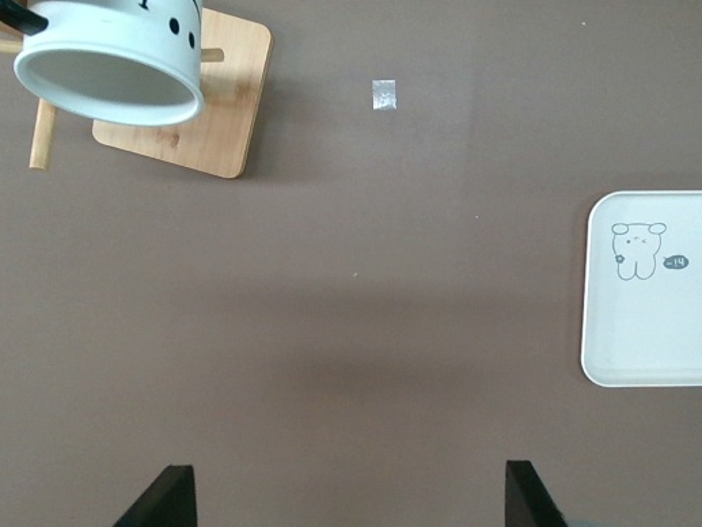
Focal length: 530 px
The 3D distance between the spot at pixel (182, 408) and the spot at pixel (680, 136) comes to 63 cm.
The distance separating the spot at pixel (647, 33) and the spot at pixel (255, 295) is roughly 50 cm.
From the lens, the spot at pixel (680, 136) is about 53 cm away.
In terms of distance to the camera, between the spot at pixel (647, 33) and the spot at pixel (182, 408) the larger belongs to the spot at pixel (182, 408).
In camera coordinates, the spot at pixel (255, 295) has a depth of 59 cm.
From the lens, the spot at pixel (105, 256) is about 60 cm away.
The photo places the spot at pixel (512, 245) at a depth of 56 cm.
